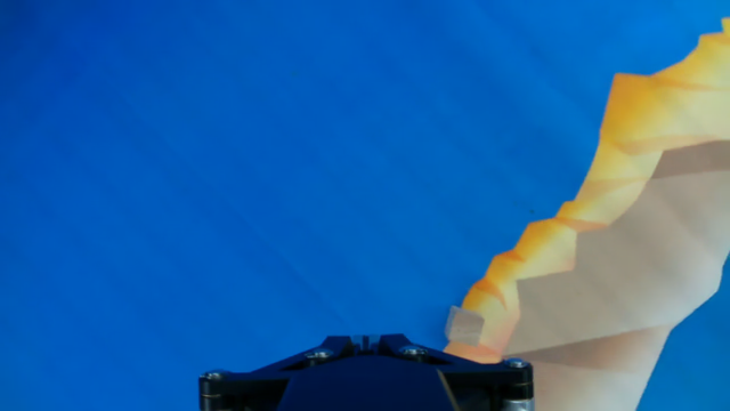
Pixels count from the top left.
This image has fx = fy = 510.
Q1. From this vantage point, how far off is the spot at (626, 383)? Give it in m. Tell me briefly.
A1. Close to 0.363 metres.

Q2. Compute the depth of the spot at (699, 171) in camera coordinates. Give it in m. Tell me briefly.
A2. That's 0.352 metres.

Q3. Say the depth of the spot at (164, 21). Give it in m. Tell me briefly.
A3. Roughly 0.349 metres from the viewpoint.

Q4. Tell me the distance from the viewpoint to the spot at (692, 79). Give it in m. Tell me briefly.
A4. Roughly 0.347 metres.

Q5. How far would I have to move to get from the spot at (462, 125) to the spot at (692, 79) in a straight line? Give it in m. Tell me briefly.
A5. Around 0.157 metres, point to point.

